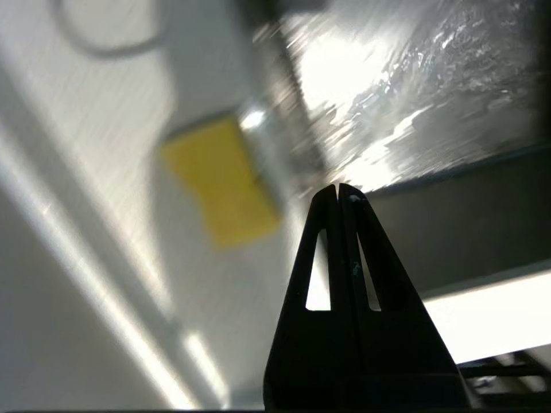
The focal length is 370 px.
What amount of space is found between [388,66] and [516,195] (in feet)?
0.753

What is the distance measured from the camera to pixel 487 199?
1.466ft

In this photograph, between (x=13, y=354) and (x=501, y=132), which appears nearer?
(x=13, y=354)

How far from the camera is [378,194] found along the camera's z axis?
534 mm

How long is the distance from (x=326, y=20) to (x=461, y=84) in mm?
193

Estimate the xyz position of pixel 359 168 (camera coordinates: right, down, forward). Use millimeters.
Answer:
(122, -55, 531)

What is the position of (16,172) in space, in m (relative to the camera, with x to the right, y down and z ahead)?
(-0.214, -0.028, 0.328)

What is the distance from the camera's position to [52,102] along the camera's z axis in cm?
30.3

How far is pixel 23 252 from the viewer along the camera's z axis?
0.333 meters

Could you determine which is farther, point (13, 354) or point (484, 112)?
point (484, 112)

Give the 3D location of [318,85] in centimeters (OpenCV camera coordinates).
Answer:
(5.9, -16.2, 50.0)

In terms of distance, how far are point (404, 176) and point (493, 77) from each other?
168 millimetres

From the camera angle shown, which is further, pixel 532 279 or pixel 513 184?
pixel 513 184

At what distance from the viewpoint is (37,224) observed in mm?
340

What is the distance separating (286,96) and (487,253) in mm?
323

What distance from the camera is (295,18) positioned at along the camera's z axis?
473 mm

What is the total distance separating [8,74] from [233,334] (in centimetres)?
29.7

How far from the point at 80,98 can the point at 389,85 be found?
0.362 meters

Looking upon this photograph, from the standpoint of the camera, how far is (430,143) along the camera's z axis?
500 millimetres

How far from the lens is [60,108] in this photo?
305 millimetres

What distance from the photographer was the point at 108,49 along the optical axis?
0.283m
